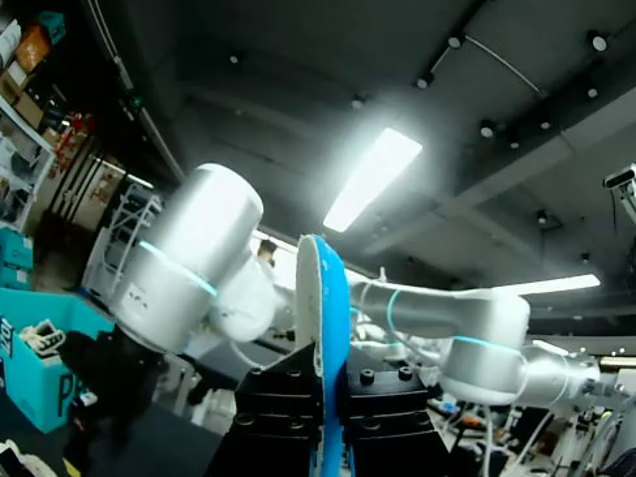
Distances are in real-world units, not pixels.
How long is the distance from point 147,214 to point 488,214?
16.434ft

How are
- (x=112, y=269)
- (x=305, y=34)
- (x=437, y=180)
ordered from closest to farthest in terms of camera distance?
(x=305, y=34)
(x=437, y=180)
(x=112, y=269)

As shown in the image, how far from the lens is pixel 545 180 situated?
226.8 cm

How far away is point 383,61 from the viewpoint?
193.1 centimetres

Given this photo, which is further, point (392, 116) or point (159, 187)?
point (159, 187)

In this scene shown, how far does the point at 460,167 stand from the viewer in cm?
274.3

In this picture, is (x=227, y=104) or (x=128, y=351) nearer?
(x=128, y=351)

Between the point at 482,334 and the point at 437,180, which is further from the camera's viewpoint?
the point at 437,180

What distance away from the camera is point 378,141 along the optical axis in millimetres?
1839

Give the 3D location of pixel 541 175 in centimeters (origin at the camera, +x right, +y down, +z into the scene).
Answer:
(243.1, -72.4, 223.3)

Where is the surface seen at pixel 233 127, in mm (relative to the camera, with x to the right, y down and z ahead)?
(-1189, -1566, 3536)

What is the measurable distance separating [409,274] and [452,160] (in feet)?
10.855

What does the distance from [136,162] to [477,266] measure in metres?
6.498

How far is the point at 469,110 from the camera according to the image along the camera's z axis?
1.992m

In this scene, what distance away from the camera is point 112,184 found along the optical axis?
3596mm

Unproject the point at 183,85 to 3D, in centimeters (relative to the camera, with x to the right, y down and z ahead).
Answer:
(-181.1, -204.2, 294.4)

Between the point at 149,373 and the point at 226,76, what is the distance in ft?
10.849

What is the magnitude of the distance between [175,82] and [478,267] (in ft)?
19.109

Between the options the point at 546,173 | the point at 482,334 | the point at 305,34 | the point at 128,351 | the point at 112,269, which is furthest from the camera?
the point at 112,269

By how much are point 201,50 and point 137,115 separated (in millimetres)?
1625

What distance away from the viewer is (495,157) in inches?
85.99

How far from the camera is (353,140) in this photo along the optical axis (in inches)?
118.70

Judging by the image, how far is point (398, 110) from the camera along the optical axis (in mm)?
2378
